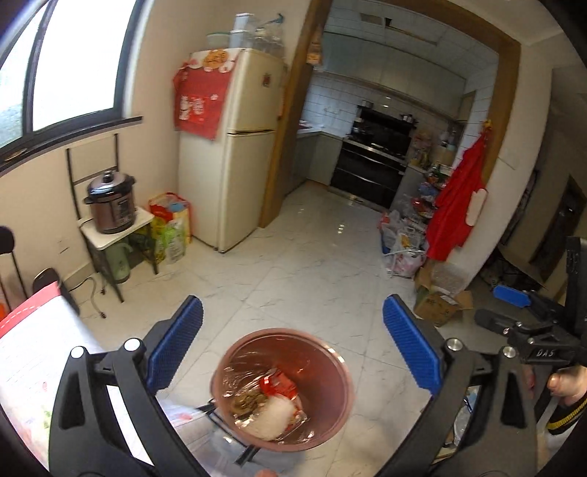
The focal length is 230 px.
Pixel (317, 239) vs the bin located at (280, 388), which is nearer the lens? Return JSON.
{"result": "bin located at (280, 388)"}
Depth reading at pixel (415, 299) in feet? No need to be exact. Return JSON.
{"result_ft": 5}
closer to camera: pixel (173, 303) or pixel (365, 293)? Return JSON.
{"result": "pixel (173, 303)"}
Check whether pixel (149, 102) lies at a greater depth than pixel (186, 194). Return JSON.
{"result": false}
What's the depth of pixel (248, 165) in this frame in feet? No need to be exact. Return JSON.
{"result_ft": 5}
